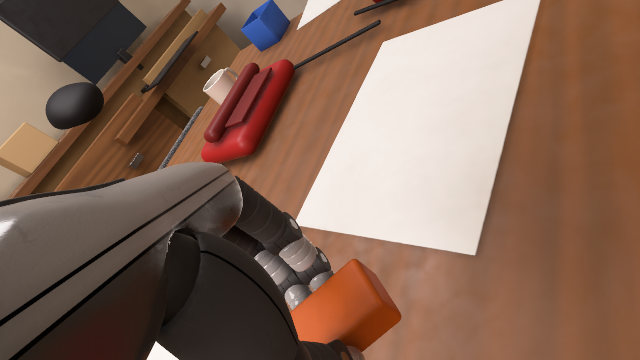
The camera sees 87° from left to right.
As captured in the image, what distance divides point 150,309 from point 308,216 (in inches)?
17.86

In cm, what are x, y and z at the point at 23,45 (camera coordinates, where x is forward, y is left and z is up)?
(215.8, 189.3, 85.9)

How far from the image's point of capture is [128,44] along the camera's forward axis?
91.02 inches

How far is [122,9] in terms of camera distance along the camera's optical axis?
2307 mm

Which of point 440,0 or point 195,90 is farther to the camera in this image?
point 195,90

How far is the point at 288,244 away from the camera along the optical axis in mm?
163

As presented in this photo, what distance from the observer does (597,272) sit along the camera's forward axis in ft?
0.87

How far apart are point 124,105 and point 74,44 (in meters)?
0.48

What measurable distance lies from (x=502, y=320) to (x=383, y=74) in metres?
0.46

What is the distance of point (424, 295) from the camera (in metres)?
0.34

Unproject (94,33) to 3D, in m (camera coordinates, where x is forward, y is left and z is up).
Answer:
(2.165, 1.444, 0.938)

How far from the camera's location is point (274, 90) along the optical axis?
809 millimetres

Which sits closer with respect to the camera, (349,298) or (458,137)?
(349,298)

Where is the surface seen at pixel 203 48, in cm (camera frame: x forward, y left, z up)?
(252.8, 87.1, 98.4)

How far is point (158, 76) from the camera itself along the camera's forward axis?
210.5cm

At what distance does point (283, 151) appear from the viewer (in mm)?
692

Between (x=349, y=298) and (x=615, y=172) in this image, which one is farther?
(x=615, y=172)

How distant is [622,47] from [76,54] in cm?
258.2

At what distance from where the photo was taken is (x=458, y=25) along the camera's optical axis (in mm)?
558

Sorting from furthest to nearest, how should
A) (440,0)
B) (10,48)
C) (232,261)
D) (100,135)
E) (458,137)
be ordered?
1. (10,48)
2. (100,135)
3. (440,0)
4. (458,137)
5. (232,261)

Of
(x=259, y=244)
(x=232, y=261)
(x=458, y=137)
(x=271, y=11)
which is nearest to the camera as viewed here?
(x=232, y=261)

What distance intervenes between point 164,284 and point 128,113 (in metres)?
2.37

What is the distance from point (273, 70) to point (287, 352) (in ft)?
2.71
